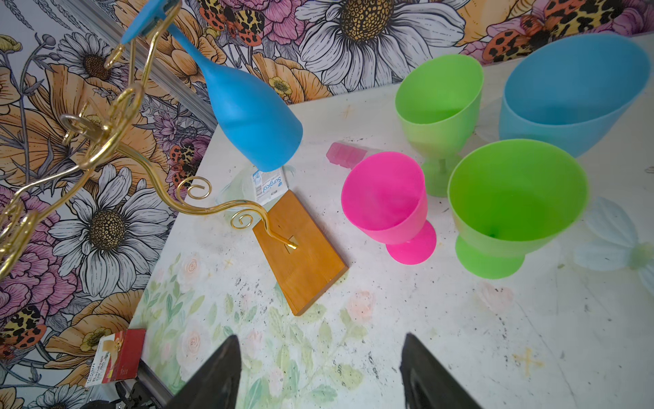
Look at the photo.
Lining the jaws up with the lime-green plastic goblet at column 439, row 92 requires a translation of 0.140 m to the right and 0.086 m up.
The lime-green plastic goblet at column 439, row 92 lies ahead of the gripper tips, along the gripper axis, by 0.246 m.
